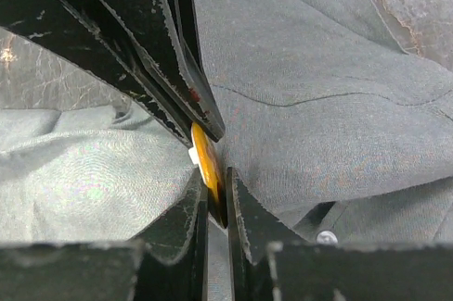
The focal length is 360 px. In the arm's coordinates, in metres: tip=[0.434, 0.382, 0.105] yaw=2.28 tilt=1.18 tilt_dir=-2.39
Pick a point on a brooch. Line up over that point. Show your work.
Brooch: at (206, 160)
Going straight down, the gripper lands at: (220, 179)
Offset right in the picture ~ -0.002 m
Offset up in the picture ~ 0.003 m
Picture right, in the arm's axes = (cos(yaw), sin(yaw)) = (cos(2.28), sin(2.28)) = (-0.651, 0.759)
Picture up, in the arm's axes = (-sin(yaw), cos(yaw)) = (-0.759, -0.651)
Move = offset right * picture right + offset up * picture up = -0.002 * (-0.651, 0.759) + 0.003 * (-0.759, -0.651) = (-0.001, -0.003) m
New position = tip + move = (0.434, 0.382) + (-0.001, -0.003) = (0.433, 0.379) m
Length of the move = sqrt((-0.001)**2 + (-0.003)**2) = 0.003 m
Lined up before moving (within 0.02 m)? 0.003 < 0.02, so yes
